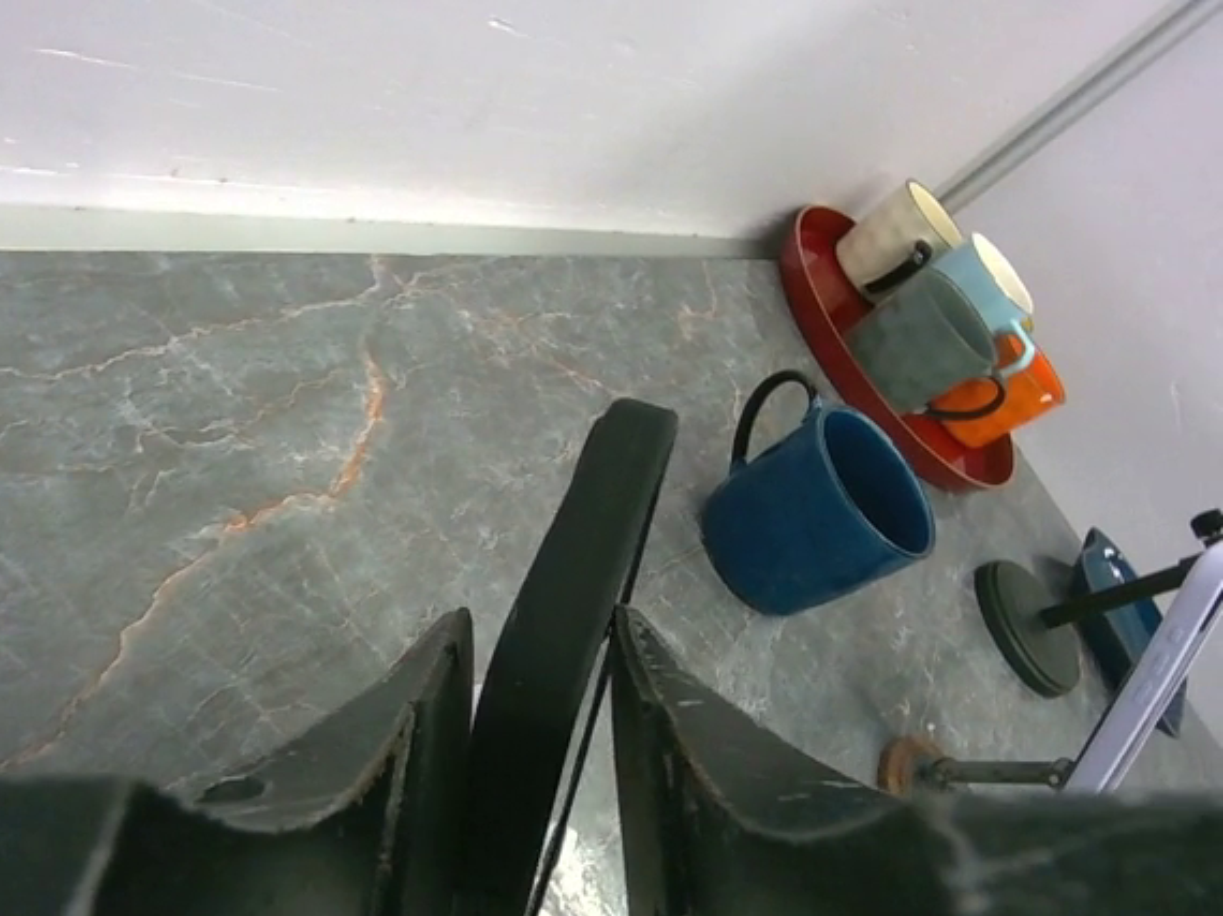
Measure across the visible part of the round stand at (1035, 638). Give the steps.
Actual size ≈ 10.6 cm
Endpoints: (998, 562), (1063, 693)
Size in pixels = √((1063 - 998)² + (693 - 562)²) = 146 px
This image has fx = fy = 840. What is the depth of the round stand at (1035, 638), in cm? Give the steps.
Depth = focal length · actual size / size in pixels = 840 · 10.6 / 146 = 61.0 cm
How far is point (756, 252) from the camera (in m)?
0.708
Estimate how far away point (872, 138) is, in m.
0.690
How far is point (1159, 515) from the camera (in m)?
0.856
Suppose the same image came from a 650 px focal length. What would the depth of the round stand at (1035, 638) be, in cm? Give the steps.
Depth = focal length · actual size / size in pixels = 650 · 10.6 / 146 = 47.2 cm
